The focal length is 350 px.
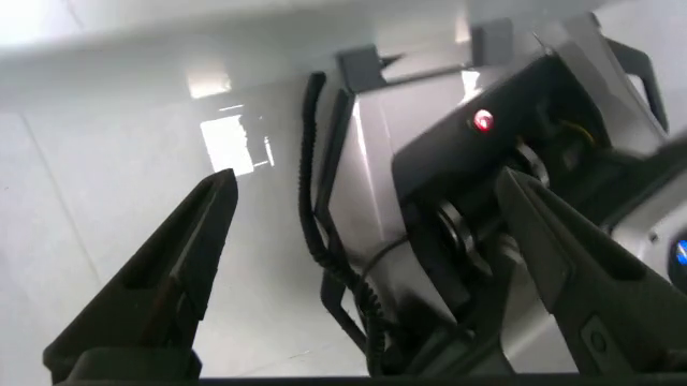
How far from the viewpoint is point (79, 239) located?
564 mm

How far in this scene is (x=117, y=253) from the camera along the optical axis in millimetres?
589

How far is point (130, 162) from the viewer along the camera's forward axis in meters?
0.54

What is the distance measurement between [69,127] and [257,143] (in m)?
0.27

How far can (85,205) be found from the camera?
549 millimetres

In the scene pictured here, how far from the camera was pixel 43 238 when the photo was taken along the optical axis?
0.55 m

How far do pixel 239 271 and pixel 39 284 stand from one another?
316mm

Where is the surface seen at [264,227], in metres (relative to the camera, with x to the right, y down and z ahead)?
(-0.132, 0.057, 0.625)

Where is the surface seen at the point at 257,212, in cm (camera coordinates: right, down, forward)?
(-14.3, 3.0, 61.5)

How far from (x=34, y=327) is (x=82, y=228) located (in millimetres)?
202

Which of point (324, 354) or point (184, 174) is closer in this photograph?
point (184, 174)

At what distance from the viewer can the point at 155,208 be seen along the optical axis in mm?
573

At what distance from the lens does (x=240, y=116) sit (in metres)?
0.56

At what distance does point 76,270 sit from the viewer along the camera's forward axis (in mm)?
580

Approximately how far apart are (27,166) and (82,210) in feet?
0.31

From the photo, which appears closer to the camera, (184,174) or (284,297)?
(184,174)

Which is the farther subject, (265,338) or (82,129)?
(265,338)

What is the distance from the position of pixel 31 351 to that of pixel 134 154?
0.40 metres

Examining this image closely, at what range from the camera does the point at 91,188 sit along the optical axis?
0.54m

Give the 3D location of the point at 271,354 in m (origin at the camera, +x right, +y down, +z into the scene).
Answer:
(-0.137, 0.320, 0.706)

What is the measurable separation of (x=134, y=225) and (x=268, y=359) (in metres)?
0.37
